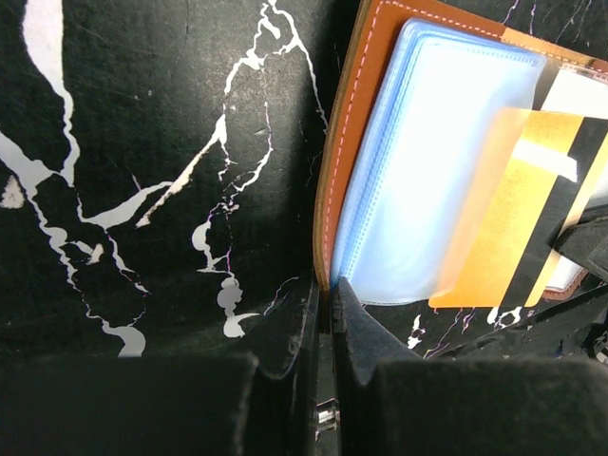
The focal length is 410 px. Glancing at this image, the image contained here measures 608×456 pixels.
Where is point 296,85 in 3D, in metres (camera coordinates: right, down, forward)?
(-0.002, -0.038, 0.109)

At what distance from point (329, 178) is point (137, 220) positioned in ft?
0.173

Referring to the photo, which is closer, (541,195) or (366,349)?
(366,349)

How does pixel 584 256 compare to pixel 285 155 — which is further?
pixel 584 256

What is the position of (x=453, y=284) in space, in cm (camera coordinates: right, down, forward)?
(6.2, 2.3, 16.7)

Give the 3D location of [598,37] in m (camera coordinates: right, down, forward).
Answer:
(0.112, -0.073, 0.149)

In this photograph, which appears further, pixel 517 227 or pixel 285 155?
pixel 517 227

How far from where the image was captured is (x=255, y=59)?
100 millimetres

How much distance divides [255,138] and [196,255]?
0.129ft

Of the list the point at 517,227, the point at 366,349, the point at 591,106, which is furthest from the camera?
the point at 517,227

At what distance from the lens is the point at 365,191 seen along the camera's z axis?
0.406 feet

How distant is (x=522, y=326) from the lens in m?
0.277

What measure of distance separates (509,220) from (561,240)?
0.089 ft

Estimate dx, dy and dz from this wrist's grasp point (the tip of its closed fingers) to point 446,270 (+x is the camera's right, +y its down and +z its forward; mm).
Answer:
(49, -2, 11)

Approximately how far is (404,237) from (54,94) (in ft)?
0.348

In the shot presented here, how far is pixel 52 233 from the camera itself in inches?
4.04

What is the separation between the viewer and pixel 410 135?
0.119 m

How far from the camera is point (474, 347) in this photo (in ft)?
0.851

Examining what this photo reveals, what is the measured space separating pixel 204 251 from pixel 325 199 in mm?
39

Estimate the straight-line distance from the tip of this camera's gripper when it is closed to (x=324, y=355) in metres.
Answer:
0.050

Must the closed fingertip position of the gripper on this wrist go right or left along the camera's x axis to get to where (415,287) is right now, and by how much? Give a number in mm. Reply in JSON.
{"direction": "right", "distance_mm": 36}

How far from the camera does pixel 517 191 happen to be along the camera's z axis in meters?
0.146

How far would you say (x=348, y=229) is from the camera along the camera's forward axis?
129 millimetres

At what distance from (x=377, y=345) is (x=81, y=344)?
91 mm

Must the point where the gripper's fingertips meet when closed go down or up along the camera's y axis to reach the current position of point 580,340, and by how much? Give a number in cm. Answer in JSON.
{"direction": "down", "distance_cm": 8.6}

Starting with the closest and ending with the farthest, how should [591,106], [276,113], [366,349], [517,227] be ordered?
[366,349]
[276,113]
[591,106]
[517,227]

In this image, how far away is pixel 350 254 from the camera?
0.135 m
